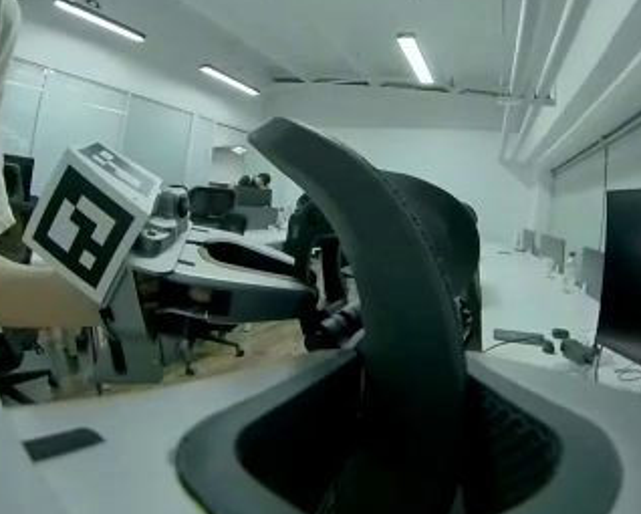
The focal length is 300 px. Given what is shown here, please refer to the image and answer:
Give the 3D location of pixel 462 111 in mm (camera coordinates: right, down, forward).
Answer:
(2253, -2357, 4209)

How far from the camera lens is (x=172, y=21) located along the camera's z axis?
3909mm

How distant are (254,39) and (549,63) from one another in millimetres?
4538

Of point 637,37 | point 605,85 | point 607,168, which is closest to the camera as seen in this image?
point 637,37

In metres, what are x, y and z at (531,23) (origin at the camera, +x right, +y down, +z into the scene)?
(0.861, -0.998, 0.858)

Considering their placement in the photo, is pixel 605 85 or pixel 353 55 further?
pixel 353 55

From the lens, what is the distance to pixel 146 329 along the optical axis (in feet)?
0.647

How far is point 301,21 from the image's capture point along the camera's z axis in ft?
11.227

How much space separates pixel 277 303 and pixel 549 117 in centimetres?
287.9

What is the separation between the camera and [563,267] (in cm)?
165.9

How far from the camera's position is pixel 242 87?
15.112 feet

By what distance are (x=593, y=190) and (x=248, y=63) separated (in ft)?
20.094

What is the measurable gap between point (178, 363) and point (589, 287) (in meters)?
2.815

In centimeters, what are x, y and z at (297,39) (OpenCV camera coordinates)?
(-49.8, -323.8, 397.6)

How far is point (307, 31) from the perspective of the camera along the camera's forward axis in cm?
367.3

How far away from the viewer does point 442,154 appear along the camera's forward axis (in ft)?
14.624

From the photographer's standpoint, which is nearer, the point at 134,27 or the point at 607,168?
the point at 607,168

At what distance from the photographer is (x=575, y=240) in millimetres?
2122

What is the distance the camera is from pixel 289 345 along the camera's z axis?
99.73 inches

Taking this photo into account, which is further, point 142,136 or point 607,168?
point 142,136

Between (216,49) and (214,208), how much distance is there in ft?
14.970

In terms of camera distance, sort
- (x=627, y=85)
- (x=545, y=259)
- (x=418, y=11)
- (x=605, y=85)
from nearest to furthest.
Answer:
(x=627, y=85) < (x=605, y=85) < (x=545, y=259) < (x=418, y=11)

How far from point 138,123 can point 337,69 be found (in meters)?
3.425
